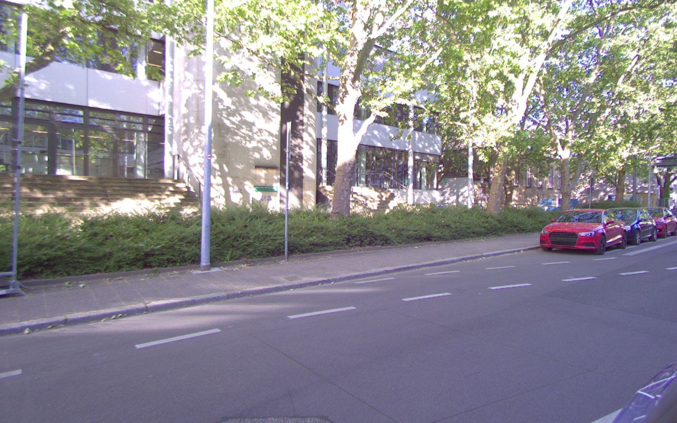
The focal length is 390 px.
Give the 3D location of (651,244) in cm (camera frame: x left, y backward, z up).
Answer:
(-1168, -1445, -120)

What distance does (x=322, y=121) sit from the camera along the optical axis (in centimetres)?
2136

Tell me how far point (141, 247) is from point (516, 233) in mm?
14917

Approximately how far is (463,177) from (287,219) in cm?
3576

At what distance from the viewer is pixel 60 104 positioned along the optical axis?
17.1 meters

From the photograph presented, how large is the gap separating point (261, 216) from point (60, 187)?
7862 mm

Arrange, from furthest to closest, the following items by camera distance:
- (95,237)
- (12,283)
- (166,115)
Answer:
(166,115) > (95,237) > (12,283)

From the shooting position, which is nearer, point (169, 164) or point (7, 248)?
point (7, 248)

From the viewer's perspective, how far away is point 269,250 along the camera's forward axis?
9253mm

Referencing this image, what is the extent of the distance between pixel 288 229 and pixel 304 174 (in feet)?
33.6

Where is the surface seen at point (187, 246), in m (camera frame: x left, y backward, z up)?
(3.23, -8.31, -0.73)

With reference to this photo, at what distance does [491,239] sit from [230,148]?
37.4ft

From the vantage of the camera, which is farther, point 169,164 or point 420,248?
point 169,164

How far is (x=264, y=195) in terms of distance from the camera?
18.0 meters

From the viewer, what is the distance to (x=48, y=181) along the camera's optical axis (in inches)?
521

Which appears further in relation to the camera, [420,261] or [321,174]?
[321,174]

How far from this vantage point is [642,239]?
1520 centimetres

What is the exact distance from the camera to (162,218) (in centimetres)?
921

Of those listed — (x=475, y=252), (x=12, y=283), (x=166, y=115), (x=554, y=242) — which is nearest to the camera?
(x=12, y=283)

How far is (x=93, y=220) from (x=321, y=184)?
13.7 metres

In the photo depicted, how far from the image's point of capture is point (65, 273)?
22.2 ft

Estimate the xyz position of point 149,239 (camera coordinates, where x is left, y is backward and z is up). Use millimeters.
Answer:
(3797, -7781, -528)

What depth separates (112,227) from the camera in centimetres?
791
